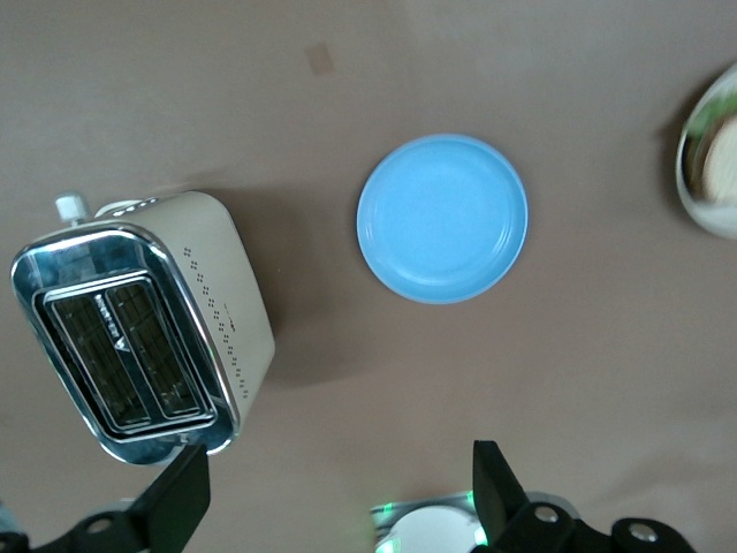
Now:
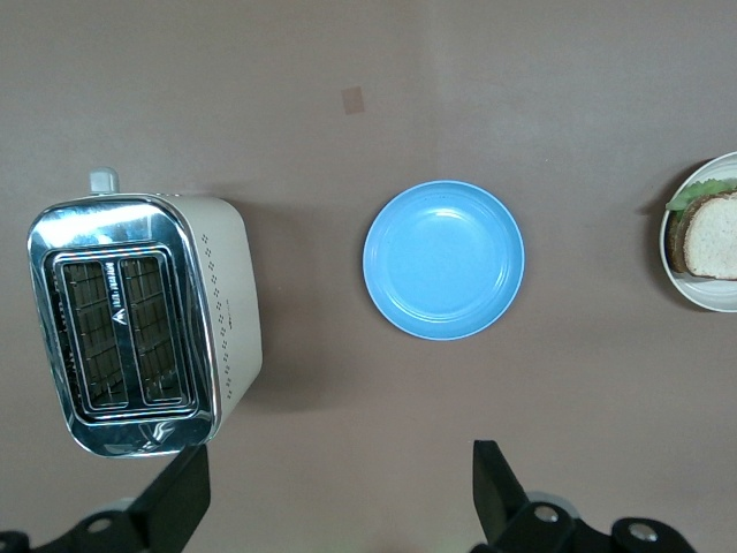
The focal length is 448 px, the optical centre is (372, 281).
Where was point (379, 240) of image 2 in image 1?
[371, 209]
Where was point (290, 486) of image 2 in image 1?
[323, 449]
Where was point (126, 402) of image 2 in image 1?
[148, 417]
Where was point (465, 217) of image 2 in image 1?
[460, 171]
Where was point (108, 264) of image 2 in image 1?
[96, 297]
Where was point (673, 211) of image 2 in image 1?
[690, 134]
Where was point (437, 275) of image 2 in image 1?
[437, 237]
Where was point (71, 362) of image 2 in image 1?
[87, 388]
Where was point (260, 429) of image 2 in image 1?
[286, 403]
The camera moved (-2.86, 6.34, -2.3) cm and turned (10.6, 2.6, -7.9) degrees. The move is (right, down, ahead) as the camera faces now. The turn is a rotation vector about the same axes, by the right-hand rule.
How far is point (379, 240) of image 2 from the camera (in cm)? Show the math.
In image 1: (371, 209)
Lens distortion: small
Corrected for the turn = (371, 209) rotated by (-10.6, -2.6, 7.9) degrees = (355, 291)
Parallax in y = 291 - 240 = 51 px
Pixels from centre = 291 - 281 = 10 px
Depth = (focal length · move down - pixels from centre · move ahead) / parallax = (448 · 6.34 - 10 · (-2.3)) / 51 = (2840.32 - (-23)) / 51 = 2863.32 / 51 = 56.1 cm
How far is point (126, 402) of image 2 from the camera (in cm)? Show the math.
In image 1: (148, 417)
Lens distortion: small
Corrected for the turn = (148, 417) rotated by (-10.6, -2.6, 7.9) degrees = (80, 481)
Parallax in y = 481 - 402 = 79 px
Pixels from centre = 481 - 281 = 200 px
Depth = (focal length · move down - pixels from centre · move ahead) / parallax = (448 · 6.34 - 200 · (-2.3)) / 79 = (2840.32 - (-460)) / 79 = 3300.32 / 79 = 41.8 cm
